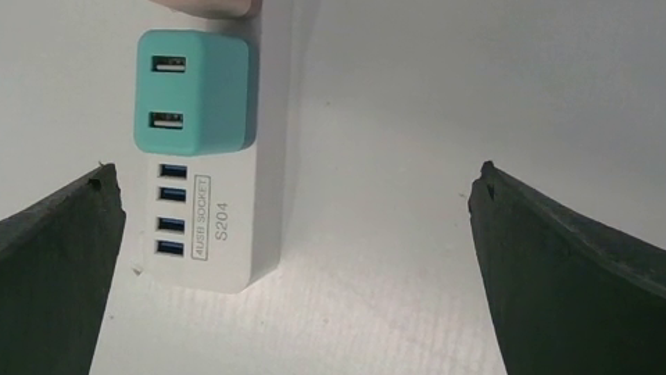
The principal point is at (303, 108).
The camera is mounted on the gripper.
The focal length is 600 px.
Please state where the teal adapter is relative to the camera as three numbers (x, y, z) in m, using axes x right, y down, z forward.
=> (-0.034, -0.014, 0.187)
